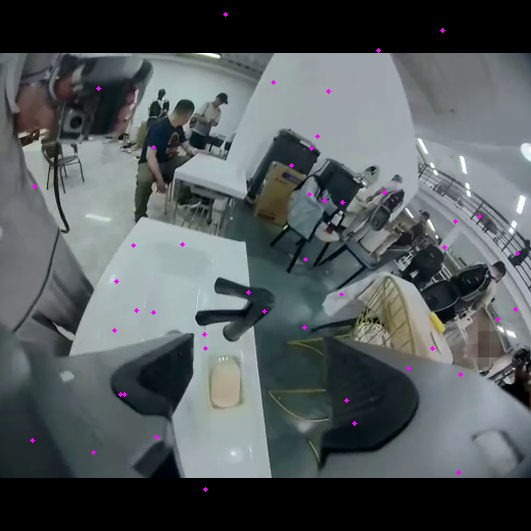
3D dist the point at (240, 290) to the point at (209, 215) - 1.38 m
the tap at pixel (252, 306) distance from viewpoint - 0.25 m
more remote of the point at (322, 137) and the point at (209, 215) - The point at (322, 137)
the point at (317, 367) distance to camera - 0.94 m
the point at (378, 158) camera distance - 2.16 m
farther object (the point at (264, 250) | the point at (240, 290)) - The point at (264, 250)
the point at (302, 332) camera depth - 1.07 m
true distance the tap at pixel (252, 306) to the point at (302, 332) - 0.96 m
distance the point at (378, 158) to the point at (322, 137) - 1.35 m
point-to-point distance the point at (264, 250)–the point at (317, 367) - 1.07 m
